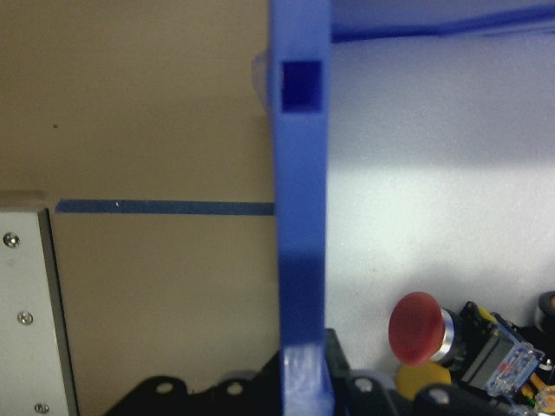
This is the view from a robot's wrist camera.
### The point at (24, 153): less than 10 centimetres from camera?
no

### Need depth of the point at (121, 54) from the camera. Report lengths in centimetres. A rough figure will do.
It's 26 centimetres away.

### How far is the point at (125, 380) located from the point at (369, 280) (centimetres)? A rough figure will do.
Just about 21 centimetres.

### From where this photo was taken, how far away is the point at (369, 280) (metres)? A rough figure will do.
It's roughly 0.32 metres from the lens.

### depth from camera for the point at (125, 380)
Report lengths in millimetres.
About 326 millimetres from the camera.

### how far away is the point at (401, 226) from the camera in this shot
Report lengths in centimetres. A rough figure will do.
Maybe 31 centimetres.

